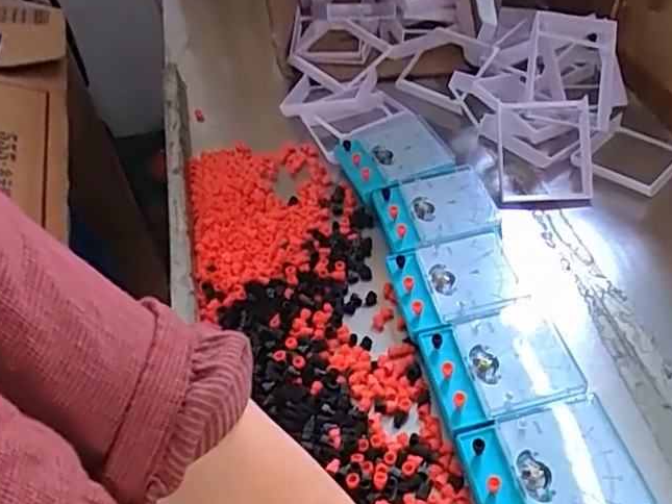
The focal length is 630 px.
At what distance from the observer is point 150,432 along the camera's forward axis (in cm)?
25.0

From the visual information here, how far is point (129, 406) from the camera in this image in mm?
250

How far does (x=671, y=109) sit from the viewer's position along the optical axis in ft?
2.400

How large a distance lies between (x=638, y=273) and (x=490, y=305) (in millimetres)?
238

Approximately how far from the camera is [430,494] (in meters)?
0.459

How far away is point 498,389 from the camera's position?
48.0 centimetres

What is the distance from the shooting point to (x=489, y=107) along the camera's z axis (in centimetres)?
76.6

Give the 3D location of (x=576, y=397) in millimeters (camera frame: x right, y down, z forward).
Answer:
(187, 113, 464)

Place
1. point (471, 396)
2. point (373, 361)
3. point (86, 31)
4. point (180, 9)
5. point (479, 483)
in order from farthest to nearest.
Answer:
point (86, 31)
point (180, 9)
point (373, 361)
point (471, 396)
point (479, 483)

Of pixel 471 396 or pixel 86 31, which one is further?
pixel 86 31

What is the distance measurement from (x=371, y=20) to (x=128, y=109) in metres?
1.550

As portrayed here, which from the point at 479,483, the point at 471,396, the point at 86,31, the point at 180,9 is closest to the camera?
the point at 479,483

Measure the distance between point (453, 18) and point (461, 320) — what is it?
2.081 feet

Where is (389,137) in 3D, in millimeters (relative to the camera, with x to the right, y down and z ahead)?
(66, -137, 766)

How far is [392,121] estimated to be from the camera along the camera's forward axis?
81.6 centimetres

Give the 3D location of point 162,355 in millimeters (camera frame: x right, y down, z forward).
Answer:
(-70, 43, 265)

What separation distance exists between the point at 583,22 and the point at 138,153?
1.634 meters

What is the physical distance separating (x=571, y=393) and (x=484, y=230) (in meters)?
0.198

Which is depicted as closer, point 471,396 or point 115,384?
point 115,384

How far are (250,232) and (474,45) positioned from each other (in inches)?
17.36

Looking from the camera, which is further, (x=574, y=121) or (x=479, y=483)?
(x=574, y=121)

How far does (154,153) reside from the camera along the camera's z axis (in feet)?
6.896

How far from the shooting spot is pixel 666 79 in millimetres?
755
